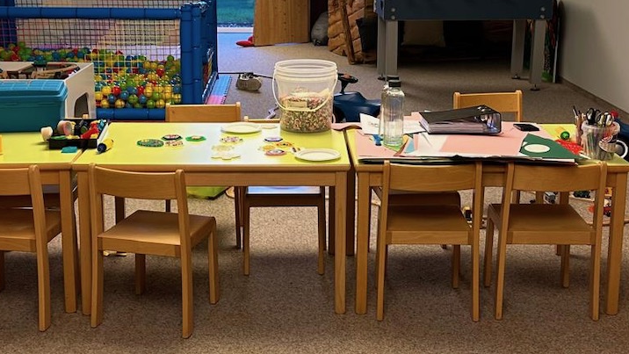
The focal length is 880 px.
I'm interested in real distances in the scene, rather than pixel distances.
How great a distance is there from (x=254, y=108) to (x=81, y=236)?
381 centimetres

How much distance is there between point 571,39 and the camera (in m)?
8.36

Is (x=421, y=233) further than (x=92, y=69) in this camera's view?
No

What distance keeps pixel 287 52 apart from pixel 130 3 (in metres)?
2.21

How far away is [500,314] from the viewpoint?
3.53 metres

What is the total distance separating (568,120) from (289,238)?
340 cm

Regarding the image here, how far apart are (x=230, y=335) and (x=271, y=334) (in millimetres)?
154

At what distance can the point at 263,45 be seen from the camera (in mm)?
10851

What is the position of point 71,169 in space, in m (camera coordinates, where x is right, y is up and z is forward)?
(-0.93, 0.03, 3.38)

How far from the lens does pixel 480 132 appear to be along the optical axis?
148 inches

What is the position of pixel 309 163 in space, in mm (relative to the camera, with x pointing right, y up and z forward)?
(-19, 52, 3385)

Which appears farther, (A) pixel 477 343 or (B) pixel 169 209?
(B) pixel 169 209

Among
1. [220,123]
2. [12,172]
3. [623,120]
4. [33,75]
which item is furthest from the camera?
[623,120]

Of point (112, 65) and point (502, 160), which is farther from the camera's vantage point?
point (112, 65)

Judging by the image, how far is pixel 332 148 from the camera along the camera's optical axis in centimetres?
360

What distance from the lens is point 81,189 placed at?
3425 millimetres

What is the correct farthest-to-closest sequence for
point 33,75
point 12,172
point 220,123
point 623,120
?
point 623,120
point 33,75
point 220,123
point 12,172

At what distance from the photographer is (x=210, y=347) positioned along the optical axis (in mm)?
3320

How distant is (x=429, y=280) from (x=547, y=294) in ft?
1.66

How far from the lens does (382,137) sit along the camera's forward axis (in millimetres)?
3673

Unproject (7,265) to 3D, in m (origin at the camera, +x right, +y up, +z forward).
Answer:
(-1.41, -0.41, 4.10)

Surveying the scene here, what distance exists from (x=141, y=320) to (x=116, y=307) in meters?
0.17

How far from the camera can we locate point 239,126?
3929mm
